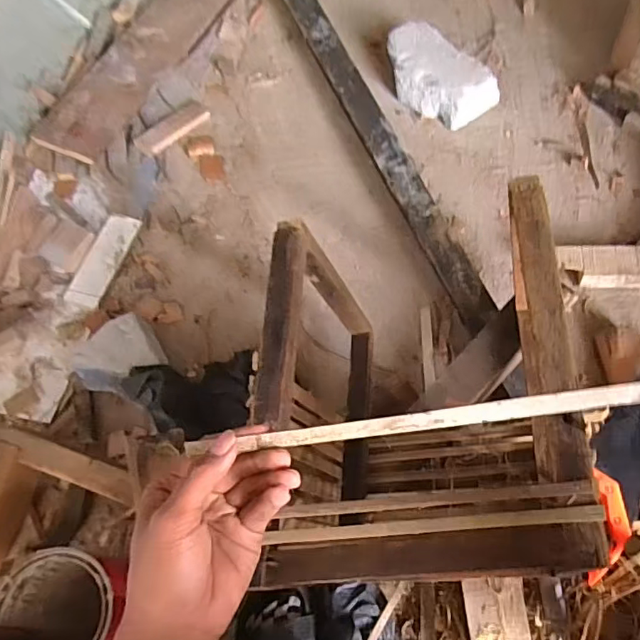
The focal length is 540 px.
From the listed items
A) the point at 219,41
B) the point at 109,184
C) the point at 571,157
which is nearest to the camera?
the point at 571,157

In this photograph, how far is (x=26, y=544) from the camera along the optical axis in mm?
822

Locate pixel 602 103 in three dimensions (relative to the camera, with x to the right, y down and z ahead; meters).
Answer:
(0.535, -0.391, 1.010)

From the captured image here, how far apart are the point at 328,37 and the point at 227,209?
1.253 feet

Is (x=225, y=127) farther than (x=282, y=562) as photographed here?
Yes

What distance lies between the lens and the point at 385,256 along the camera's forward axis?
0.968 m

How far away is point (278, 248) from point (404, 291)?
1.280 feet

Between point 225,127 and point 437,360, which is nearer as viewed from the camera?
point 437,360

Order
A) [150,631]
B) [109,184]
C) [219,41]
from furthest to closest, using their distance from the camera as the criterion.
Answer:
[219,41] > [109,184] > [150,631]

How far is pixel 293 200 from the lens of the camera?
1044 millimetres

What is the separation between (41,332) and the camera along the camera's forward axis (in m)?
0.992

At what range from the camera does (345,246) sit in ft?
3.244

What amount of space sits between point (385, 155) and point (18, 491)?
0.767 m

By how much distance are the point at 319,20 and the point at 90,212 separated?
0.551 m

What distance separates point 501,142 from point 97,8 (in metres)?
0.836

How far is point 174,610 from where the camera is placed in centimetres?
30.0

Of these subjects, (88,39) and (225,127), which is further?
(88,39)

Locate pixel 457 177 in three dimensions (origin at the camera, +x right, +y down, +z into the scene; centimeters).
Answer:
(26.3, -24.6, 101.1)

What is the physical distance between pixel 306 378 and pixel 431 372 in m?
0.203

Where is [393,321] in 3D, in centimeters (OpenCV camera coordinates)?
(13.2, 1.2, 90.6)

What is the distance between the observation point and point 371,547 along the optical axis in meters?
0.408

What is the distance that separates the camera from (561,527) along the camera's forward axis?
36.5cm

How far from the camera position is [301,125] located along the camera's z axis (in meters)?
1.127
